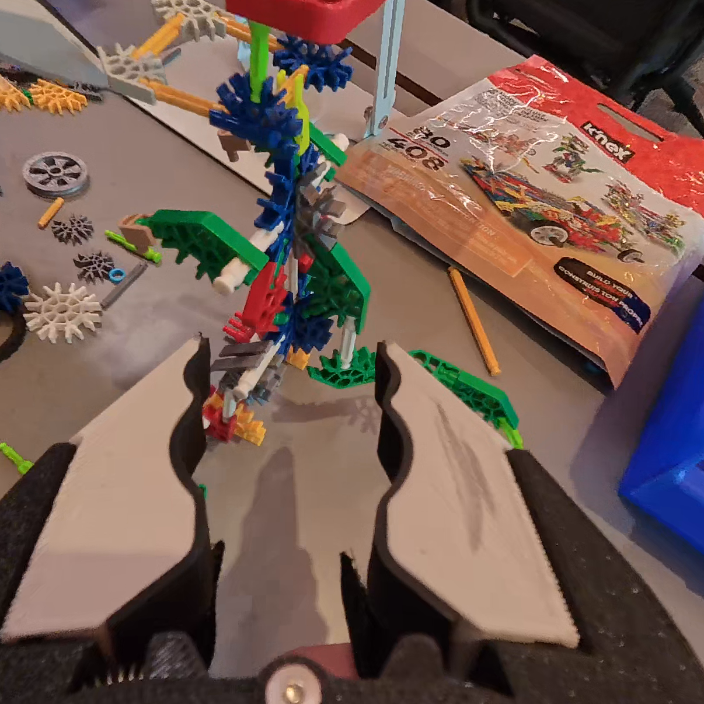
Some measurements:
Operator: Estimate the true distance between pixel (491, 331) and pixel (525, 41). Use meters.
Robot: 1.338 meters
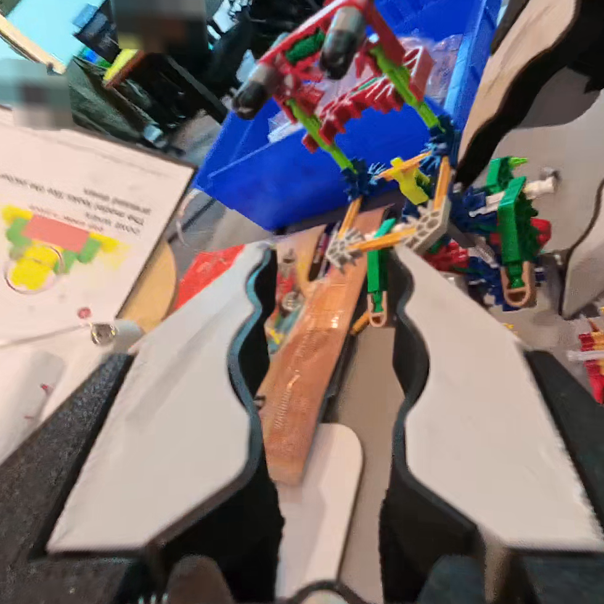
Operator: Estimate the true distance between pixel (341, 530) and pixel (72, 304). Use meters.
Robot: 0.203 meters
